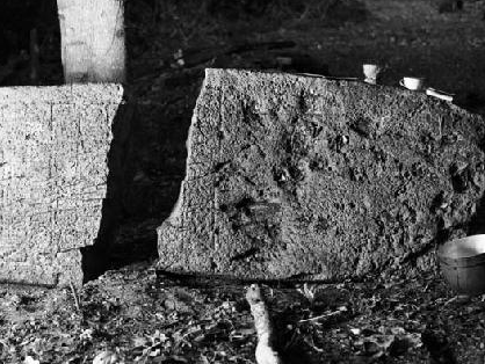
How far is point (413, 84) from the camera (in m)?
3.845
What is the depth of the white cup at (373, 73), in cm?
381.5
